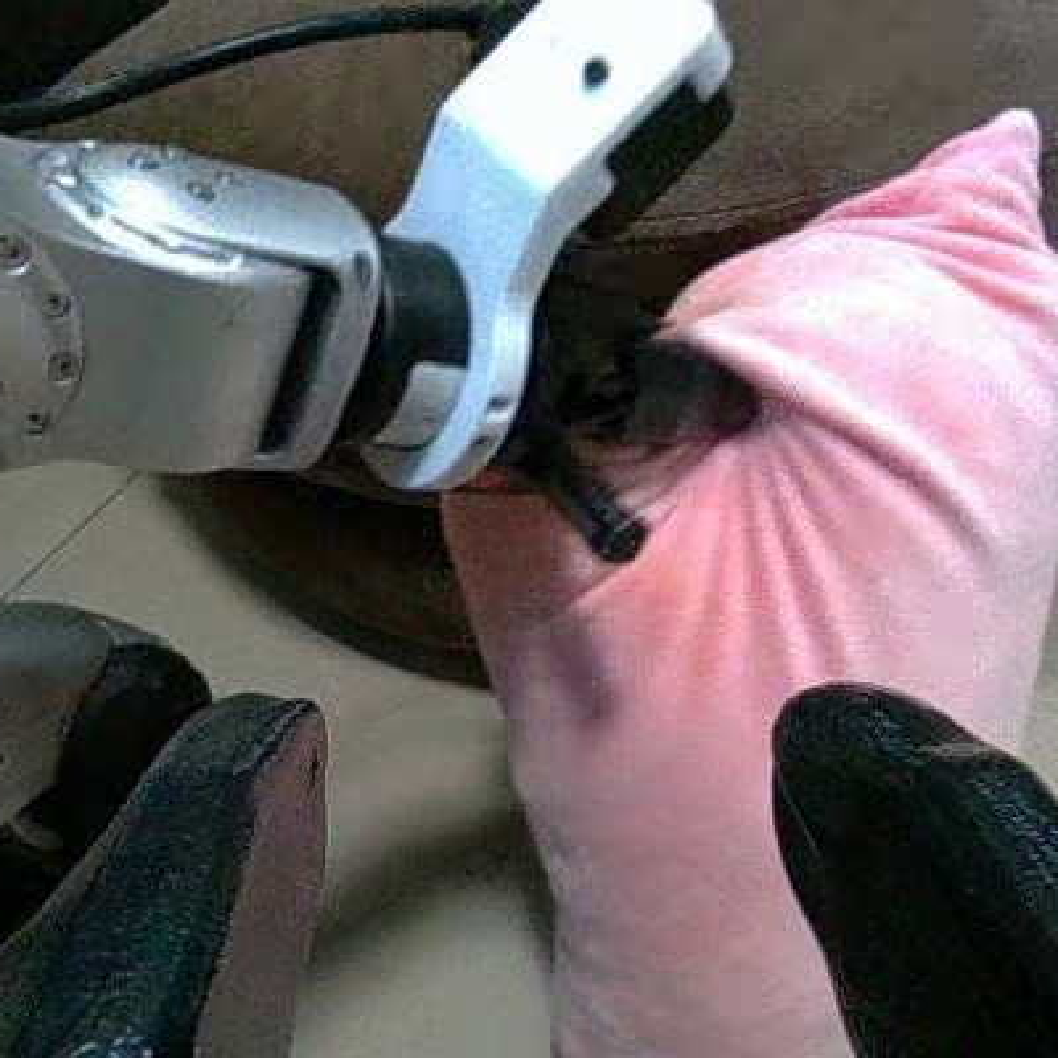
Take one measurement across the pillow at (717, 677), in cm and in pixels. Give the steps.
Actual size ≈ 18.8 cm
Edges: (506, 720), (1048, 612)
Apparent size = √((1048 − 506)² + (720 − 612)²) = 553 px
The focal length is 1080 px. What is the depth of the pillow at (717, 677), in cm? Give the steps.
Depth = focal length × actual size ÷ apparent size = 1080 × 18.8 ÷ 553 = 36.7 cm
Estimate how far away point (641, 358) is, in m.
0.274
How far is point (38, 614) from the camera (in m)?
0.367
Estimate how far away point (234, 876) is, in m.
0.069
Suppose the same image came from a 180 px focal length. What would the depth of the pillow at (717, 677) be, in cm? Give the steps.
Depth = focal length × actual size ÷ apparent size = 180 × 18.8 ÷ 553 = 6.1 cm
